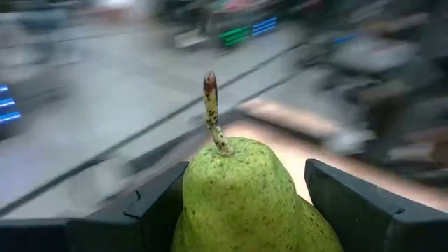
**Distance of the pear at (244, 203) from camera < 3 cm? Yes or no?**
no

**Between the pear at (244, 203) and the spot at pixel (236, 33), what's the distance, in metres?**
~4.324 m

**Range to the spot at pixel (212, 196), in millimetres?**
~77 mm

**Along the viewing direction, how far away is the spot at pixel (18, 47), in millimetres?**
~2570 mm

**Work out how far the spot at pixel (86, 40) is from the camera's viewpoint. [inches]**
~149.2 in

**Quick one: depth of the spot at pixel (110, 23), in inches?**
~167.2 in

